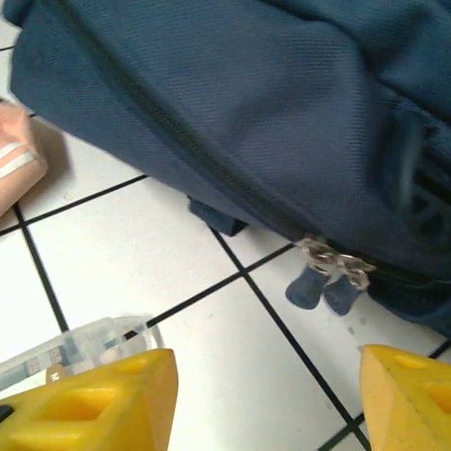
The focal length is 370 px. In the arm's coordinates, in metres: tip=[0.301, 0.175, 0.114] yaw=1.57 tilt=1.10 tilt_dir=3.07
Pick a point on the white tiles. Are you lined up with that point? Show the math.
White tiles: at (147, 255)
Going straight down, the gripper lands at: (239, 430)
Offset right in the picture ~ -0.058 m
Offset up in the picture ~ 0.095 m
Picture right, in the arm's axes = (cos(yaw), sin(yaw)) = (cos(1.57), sin(1.57)) = (0.001, 1.000)
Picture up, in the arm's axes = (-sin(yaw), cos(yaw)) = (-1.000, 0.001)
Move = offset right * picture right + offset up * picture up = -0.058 * (0.001, 1.000) + 0.095 * (-1.000, 0.001) = (-0.095, -0.058) m
New position = tip + move = (0.301, 0.175) + (-0.095, -0.058) = (0.206, 0.117) m
Distance to move = sqrt((-0.095)**2 + (-0.058)**2) = 0.111 m
Lined up (within 0.02 m)? 0.111 >= 0.02, so no
